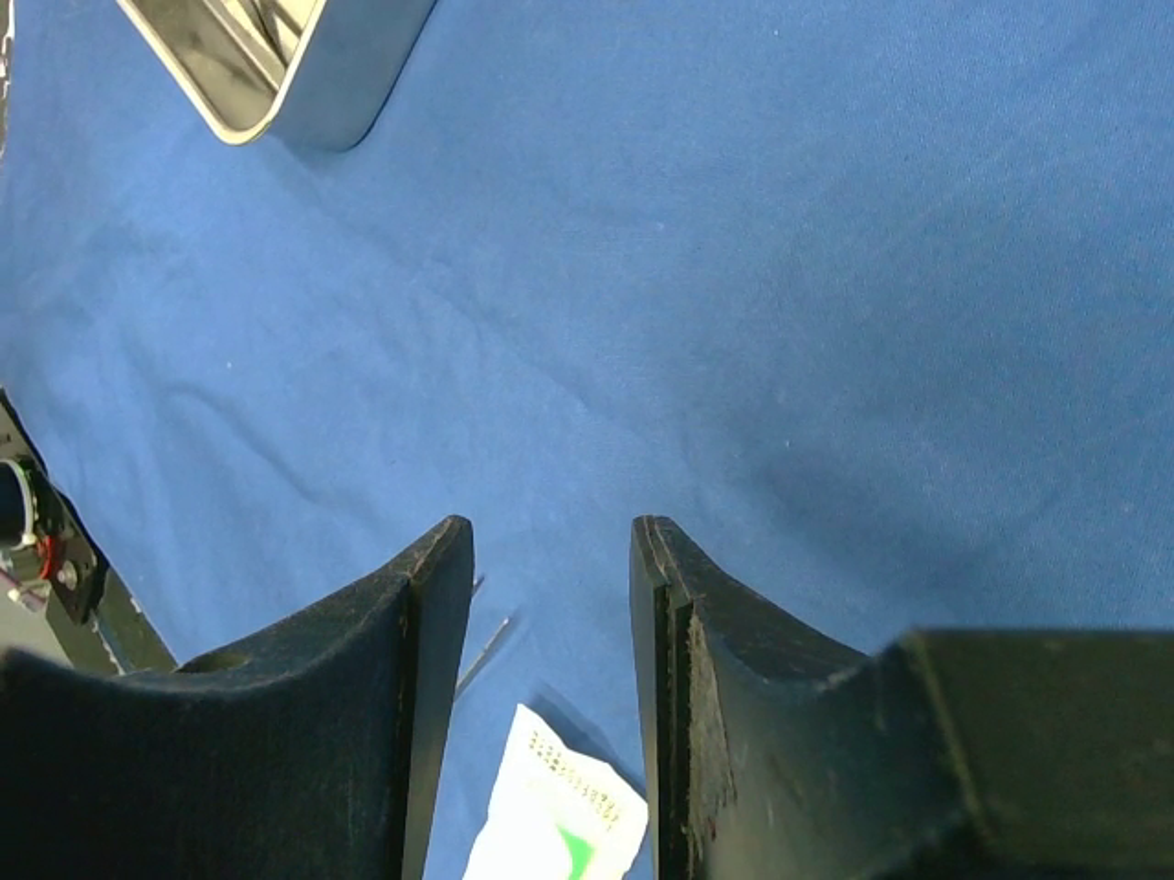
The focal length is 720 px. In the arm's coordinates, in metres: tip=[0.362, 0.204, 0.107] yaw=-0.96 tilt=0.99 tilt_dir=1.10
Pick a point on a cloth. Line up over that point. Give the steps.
Cloth: pixel (784, 275)
Going straight down, the gripper lands at: (712, 490)
Error right in the picture: about 0.021 m
Error up in the picture: about 0.062 m
Picture right, in the arm's axes = (cos(yaw), sin(yaw)) = (cos(-0.96), sin(-0.96)) = (0.574, -0.819)
Picture up, in the arm's axes = (-sin(yaw), cos(yaw)) = (0.819, 0.574)
Move = error right * picture right + error up * picture up = 0.021 * (0.574, -0.819) + 0.062 * (0.819, 0.574) = (0.063, 0.018) m
Target = tip + move = (0.362, 0.204) + (0.063, 0.018) = (0.425, 0.222) m
Distance to move = sqrt(0.063^2 + 0.018^2) = 0.066 m
Lined up before the move (within 0.02 m)? 0.066 >= 0.02, so no
